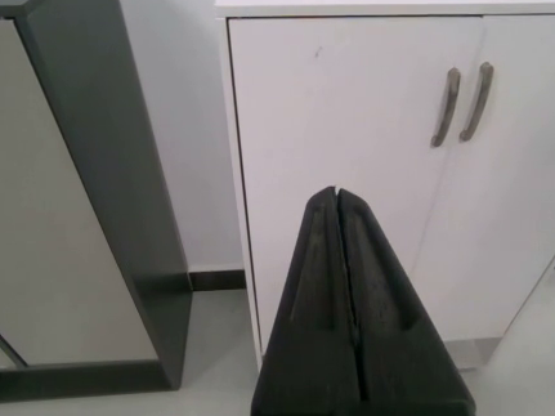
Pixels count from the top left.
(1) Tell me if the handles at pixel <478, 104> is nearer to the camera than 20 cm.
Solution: No
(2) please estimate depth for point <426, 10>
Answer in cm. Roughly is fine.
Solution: 37 cm
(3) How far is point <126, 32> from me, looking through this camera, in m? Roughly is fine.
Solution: 0.64 m
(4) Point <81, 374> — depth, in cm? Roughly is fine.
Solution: 81 cm
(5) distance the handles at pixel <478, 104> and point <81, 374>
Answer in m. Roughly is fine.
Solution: 0.81 m
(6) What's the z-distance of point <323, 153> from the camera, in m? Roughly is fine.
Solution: 0.47 m
